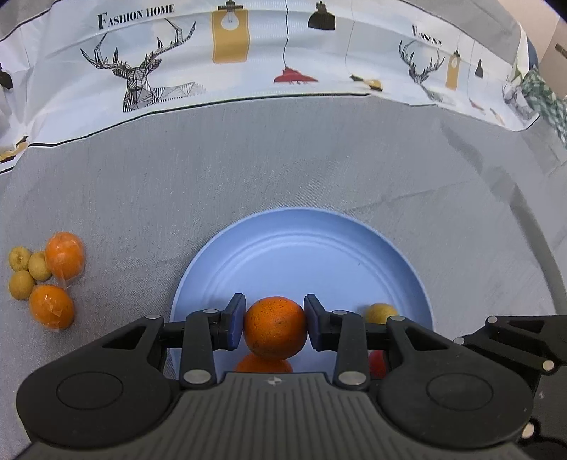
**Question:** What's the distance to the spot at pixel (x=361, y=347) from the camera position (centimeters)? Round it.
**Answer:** It's roughly 7 centimeters from the lens.

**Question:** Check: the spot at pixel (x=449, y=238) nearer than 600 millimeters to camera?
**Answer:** yes

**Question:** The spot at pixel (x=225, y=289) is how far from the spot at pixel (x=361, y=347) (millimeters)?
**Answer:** 134 millimeters

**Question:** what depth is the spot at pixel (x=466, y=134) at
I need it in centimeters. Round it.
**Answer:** 40 centimeters from the camera.

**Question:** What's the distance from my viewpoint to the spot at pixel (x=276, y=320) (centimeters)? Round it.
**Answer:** Approximately 12 centimeters.

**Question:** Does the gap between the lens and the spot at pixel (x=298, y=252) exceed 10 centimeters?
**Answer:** yes

